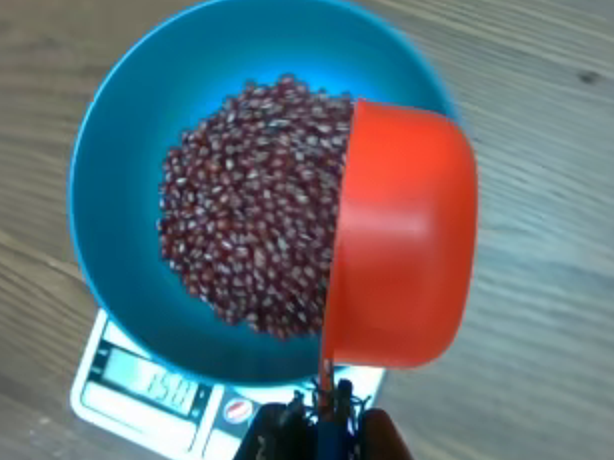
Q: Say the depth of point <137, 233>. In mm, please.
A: 314 millimeters
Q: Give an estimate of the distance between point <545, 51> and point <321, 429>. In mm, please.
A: 327 millimeters
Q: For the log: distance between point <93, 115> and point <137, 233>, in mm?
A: 61 millimeters
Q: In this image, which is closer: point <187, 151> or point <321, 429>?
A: point <321, 429>
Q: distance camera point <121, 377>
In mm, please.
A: 355 millimeters
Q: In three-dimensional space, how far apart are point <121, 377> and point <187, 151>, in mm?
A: 127 millimeters
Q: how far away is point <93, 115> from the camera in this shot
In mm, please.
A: 282 millimeters
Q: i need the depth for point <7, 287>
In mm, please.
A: 388 millimeters
